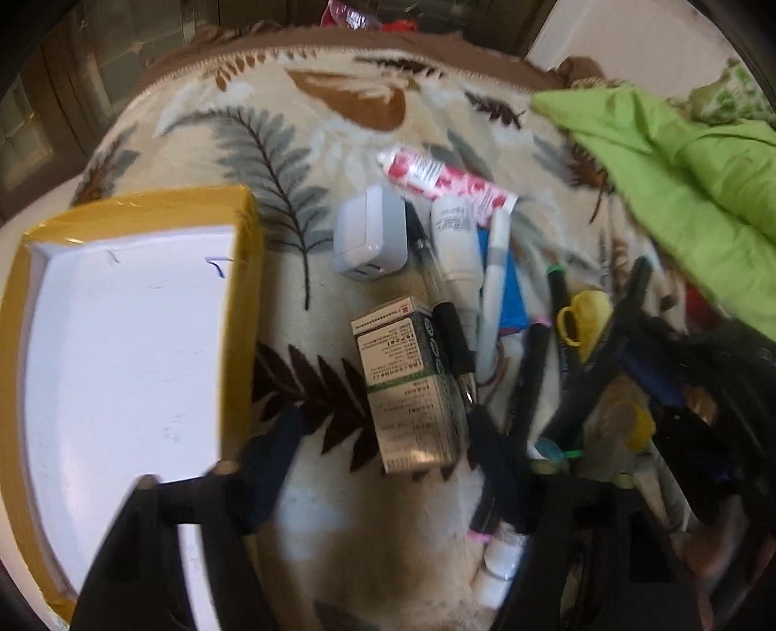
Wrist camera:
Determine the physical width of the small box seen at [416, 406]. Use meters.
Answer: 0.037 m.
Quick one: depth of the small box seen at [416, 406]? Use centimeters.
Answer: 12.1 cm.
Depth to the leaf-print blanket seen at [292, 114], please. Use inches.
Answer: 7.2 in.
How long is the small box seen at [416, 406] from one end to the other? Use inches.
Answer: 2.9 in.
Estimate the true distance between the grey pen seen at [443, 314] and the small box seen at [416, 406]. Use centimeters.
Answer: 4.6 cm.
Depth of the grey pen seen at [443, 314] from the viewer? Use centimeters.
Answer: 14.0 cm.
